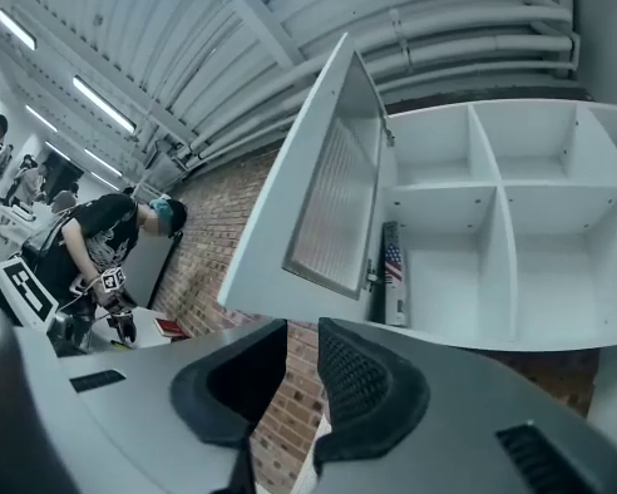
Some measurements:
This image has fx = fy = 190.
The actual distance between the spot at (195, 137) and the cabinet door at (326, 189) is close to 295.1 cm.
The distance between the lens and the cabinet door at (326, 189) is 24.8 cm.
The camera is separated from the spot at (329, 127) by 24.2 cm.
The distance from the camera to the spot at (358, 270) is 33.7 cm.
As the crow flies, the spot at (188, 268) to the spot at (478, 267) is 184.1 cm.
